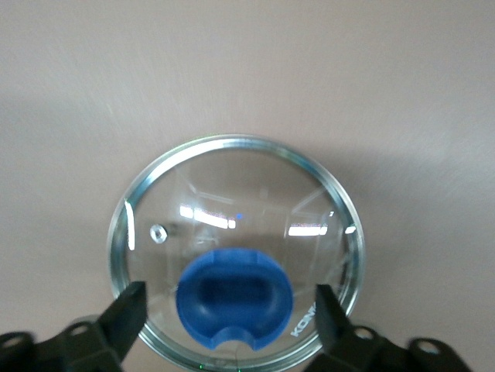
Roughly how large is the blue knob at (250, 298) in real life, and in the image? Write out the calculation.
Physical size ≈ 6.2 cm
Opposite edges: (175, 297), (293, 299)
Size in the image = √((293 - 175)² + (299 - 297)²) = 118 px
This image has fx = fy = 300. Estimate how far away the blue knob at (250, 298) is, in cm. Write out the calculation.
Depth = focal length · physical size / size in the image = 300 · 6.2 / 118 = 15.8 cm
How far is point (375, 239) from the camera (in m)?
0.208
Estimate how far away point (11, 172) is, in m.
0.197
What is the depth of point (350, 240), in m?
0.203
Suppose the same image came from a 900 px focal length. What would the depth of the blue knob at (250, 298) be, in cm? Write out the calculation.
Depth = focal length · physical size / size in the image = 900 · 6.2 / 118 = 47.3 cm
